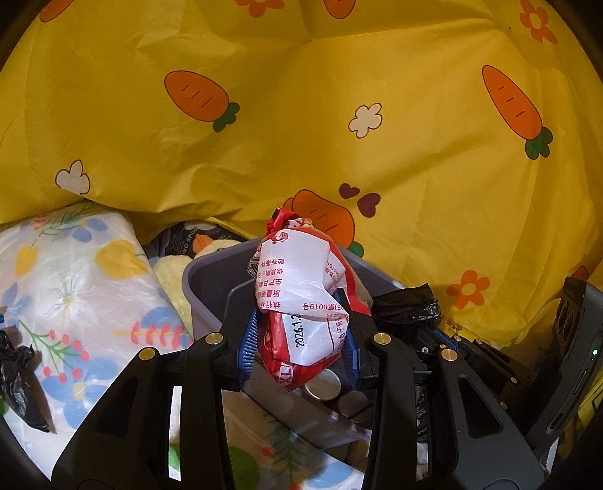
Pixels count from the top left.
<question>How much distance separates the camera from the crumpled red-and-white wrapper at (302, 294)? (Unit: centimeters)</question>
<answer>The depth is 9.0 centimeters.</answer>
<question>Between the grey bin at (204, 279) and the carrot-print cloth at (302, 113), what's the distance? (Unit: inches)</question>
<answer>They're about 14.0 inches apart.</answer>
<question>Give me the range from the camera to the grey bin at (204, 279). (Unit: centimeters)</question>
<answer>About 21.6 centimeters.</answer>
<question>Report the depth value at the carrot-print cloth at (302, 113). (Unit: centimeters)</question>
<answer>It's about 40.0 centimeters away.</answer>
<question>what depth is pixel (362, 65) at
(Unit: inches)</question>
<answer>It's roughly 12.2 inches from the lens.</answer>
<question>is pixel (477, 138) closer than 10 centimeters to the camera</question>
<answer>No.</answer>
